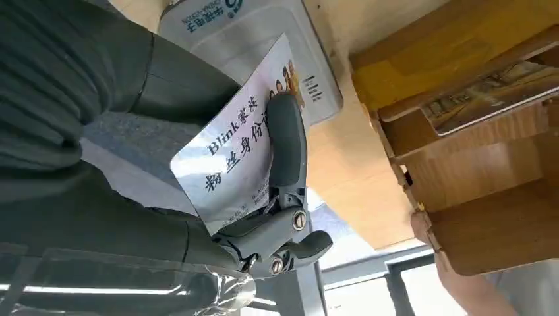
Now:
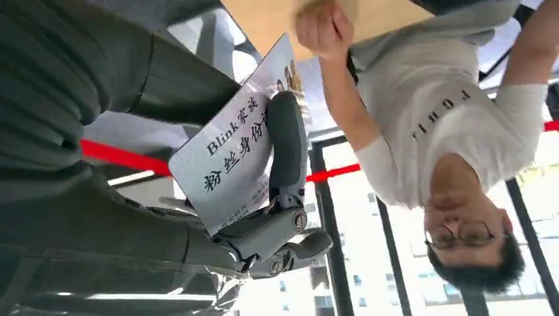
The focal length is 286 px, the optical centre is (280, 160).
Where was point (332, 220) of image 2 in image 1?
out of view
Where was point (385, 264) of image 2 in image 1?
out of view
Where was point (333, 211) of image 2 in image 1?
out of view
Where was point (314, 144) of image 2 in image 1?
[390, 266]
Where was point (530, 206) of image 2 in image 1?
out of view
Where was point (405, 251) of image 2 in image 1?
out of view
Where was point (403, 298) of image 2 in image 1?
out of view
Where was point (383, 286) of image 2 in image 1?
out of view
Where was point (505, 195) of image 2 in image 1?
out of view
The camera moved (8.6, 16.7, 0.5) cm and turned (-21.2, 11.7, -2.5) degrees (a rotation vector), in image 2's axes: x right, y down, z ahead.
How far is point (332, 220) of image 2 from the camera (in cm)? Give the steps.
Match in image 1: out of view, so can't triangulate
Depth ≈ 316.8 cm
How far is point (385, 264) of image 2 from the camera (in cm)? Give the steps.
Match in image 1: out of view, so can't triangulate
Depth ≈ 288.7 cm
